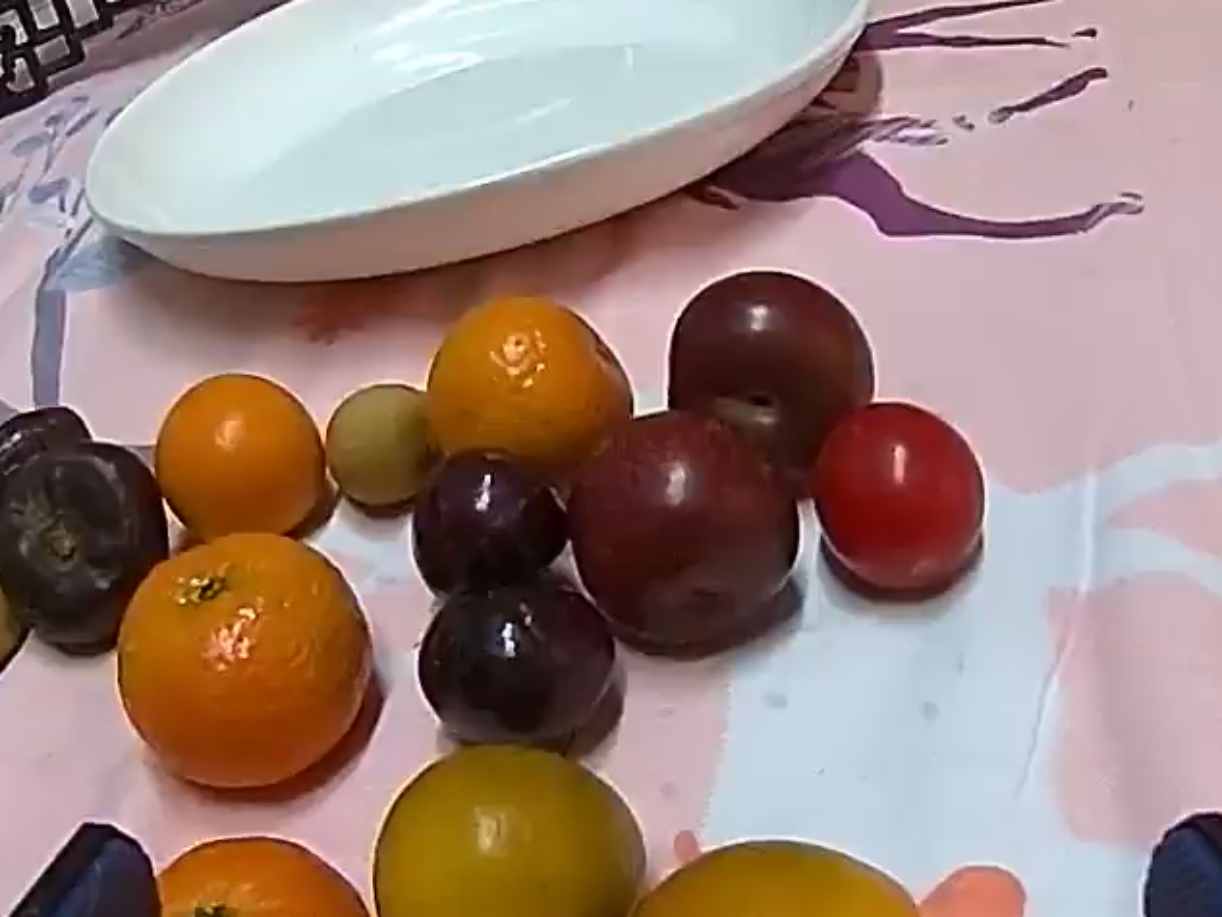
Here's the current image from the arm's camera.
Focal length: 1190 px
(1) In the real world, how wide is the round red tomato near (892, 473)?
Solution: Approx. 2.8 cm.
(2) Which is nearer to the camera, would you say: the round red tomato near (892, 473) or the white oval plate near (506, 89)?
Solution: The round red tomato.
